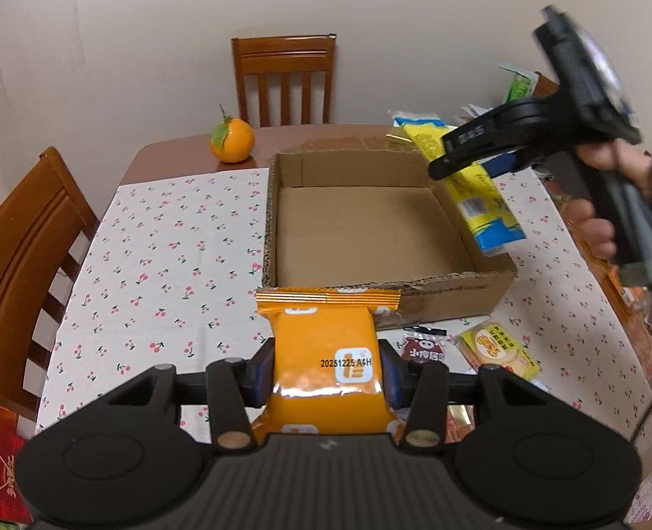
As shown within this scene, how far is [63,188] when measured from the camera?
393 mm

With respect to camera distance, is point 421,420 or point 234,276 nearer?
point 421,420

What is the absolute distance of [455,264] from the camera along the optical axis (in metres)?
0.379

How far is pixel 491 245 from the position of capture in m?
0.233

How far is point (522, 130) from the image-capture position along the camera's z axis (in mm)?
159

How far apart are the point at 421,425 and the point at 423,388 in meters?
0.019

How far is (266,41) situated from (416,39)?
1.992ft

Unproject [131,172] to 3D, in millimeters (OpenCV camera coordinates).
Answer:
(-382, -183, 529)

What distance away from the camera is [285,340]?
0.135 metres

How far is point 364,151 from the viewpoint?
0.440 m

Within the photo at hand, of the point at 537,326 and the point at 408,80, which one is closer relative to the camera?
the point at 537,326

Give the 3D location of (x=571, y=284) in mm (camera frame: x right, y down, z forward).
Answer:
(370, 28, 380)

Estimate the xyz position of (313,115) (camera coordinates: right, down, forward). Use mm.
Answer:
(-52, -606, 1201)

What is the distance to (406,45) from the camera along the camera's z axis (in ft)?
3.500

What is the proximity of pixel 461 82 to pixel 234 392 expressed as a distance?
5.109 feet

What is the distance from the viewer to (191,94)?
108.9cm

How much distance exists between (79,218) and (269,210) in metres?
0.381

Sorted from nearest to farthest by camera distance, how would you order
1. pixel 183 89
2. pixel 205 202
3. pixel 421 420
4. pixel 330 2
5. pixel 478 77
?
pixel 421 420 < pixel 205 202 < pixel 330 2 < pixel 183 89 < pixel 478 77

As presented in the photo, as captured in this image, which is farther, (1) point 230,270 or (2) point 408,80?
(2) point 408,80

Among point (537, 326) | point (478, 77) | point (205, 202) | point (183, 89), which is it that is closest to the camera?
point (537, 326)

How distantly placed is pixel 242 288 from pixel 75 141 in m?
1.422

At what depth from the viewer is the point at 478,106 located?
117.4 centimetres

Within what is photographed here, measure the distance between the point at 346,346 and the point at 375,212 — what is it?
330 millimetres
